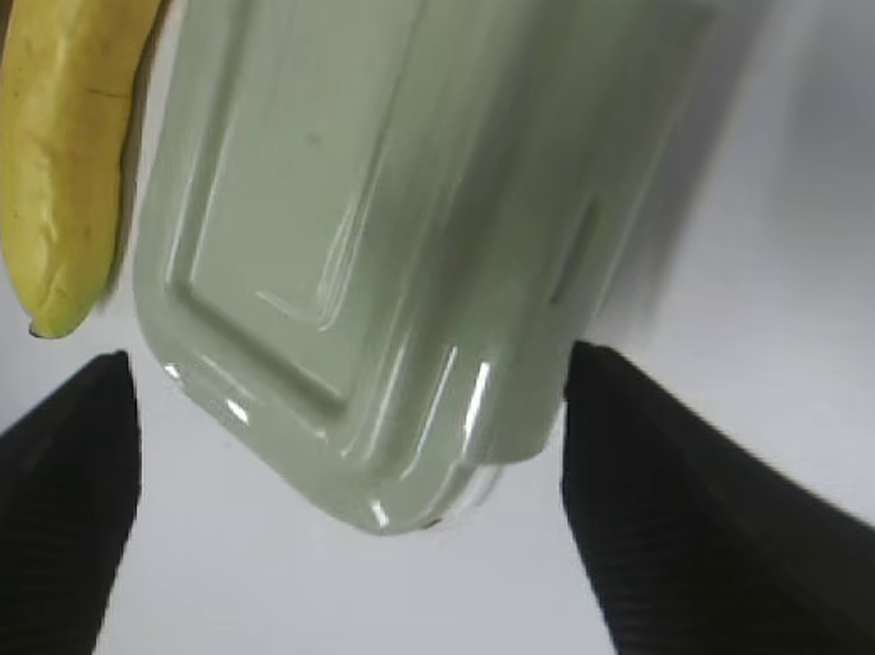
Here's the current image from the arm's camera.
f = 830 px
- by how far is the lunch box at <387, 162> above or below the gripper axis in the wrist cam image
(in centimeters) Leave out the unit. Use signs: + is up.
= +2.3
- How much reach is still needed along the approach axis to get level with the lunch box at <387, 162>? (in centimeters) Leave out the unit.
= 4.0
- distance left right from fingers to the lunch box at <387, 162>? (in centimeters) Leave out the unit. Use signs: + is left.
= -0.8
